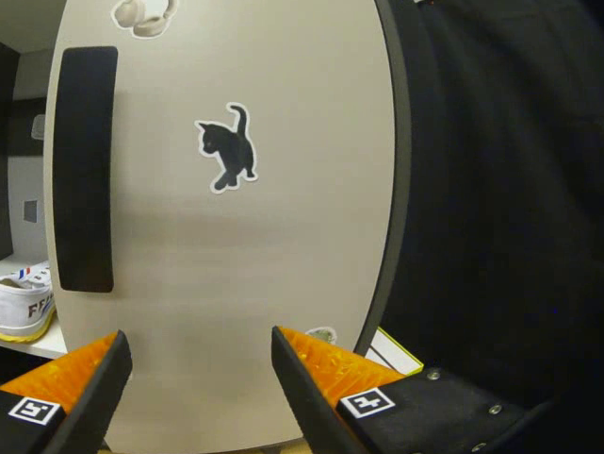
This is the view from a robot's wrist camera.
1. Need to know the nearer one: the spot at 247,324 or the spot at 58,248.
spot at 58,248
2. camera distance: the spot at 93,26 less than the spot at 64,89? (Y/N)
N.
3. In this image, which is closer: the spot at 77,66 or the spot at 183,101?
spot at 77,66
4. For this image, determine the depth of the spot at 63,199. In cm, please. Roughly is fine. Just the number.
11
